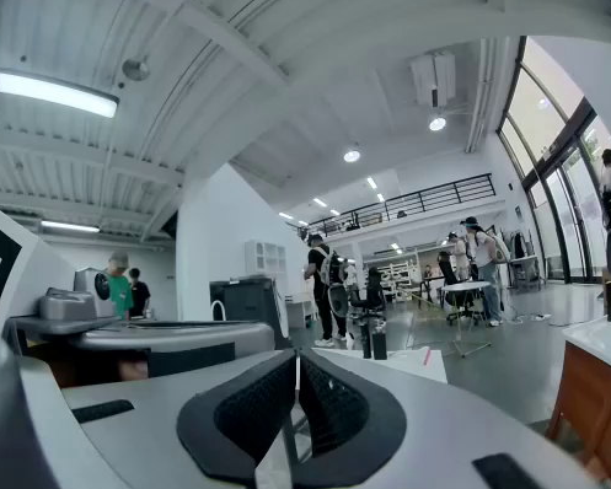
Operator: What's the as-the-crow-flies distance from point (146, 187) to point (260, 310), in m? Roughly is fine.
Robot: Roughly 2.6 metres
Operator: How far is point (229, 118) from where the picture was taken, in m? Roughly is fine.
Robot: Roughly 1.6 metres
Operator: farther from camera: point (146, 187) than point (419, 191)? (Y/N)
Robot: N
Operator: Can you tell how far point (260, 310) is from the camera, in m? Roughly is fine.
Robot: Roughly 1.8 metres
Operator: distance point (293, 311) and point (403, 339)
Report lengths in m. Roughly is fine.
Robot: Roughly 2.1 metres
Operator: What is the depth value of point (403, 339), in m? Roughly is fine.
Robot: Roughly 2.1 metres
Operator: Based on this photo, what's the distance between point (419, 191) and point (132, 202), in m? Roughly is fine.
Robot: Roughly 7.0 metres
